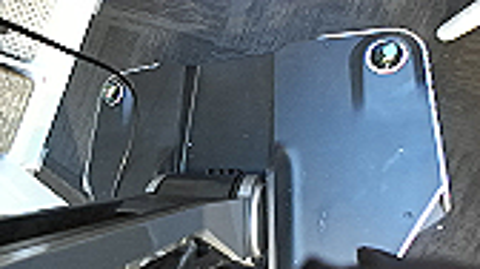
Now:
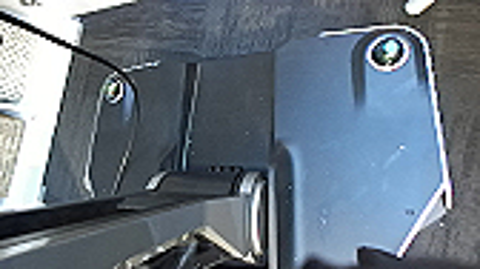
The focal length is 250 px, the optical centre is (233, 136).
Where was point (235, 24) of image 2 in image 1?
[259, 18]
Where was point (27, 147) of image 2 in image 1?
[33, 108]
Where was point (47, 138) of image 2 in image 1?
[53, 105]
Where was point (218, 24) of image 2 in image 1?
[241, 15]
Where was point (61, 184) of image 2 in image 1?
[63, 148]
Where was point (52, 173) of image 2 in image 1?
[55, 136]
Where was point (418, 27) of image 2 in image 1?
[446, 54]
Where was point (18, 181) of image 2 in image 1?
[21, 140]
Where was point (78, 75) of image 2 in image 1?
[93, 44]
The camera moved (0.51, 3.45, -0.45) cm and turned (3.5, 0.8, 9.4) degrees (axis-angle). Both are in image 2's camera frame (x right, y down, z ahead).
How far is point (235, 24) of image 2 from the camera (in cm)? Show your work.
Same point in image 1: (259, 18)
Lens distortion: small
Corrected for the turn = (259, 18) rotated by (-3.5, -0.8, -9.4) degrees = (237, 34)
Parallax in y = 34 - 24 = 10 px
Pixels from centre = 34 - 136 = -102 px
Depth = (focal length * move down - pixels from centre * move ahead) / parallax = (250 * 3.45 - (-102) * (-0.45)) / 10 = (862.5 - 45.9) / 10 = 816.6 / 10 = 81.7 cm
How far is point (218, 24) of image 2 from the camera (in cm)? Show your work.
Same point in image 1: (241, 15)
Lens distortion: small
Corrected for the turn = (241, 15) rotated by (-3.5, -0.8, -9.4) degrees = (219, 34)
Parallax in y = 34 - 24 = 10 px
Pixels from centre = 34 - 136 = -102 px
Depth = (focal length * move down - pixels from centre * move ahead) / parallax = (250 * 3.45 - (-102) * (-0.45)) / 10 = (862.5 - 45.9) / 10 = 816.6 / 10 = 81.7 cm
